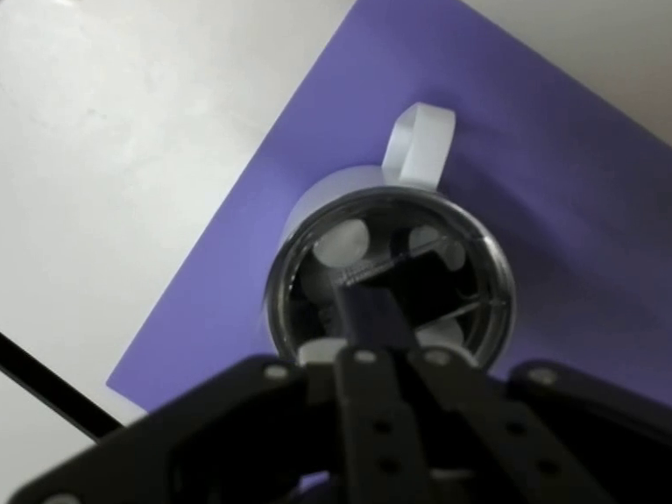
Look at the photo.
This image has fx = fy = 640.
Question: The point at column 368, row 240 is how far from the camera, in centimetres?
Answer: Looking through the camera, the point at column 368, row 240 is about 23.7 centimeters away.

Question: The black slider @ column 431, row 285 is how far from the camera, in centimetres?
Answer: Looking through the camera, the black slider @ column 431, row 285 is about 23.6 centimeters away.

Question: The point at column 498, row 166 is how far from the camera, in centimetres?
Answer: Looking through the camera, the point at column 498, row 166 is about 31.9 centimeters away.

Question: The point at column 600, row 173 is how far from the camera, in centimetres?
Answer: Looking through the camera, the point at column 600, row 173 is about 32.0 centimeters away.

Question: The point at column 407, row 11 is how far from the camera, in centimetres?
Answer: Looking through the camera, the point at column 407, row 11 is about 30.3 centimeters away.

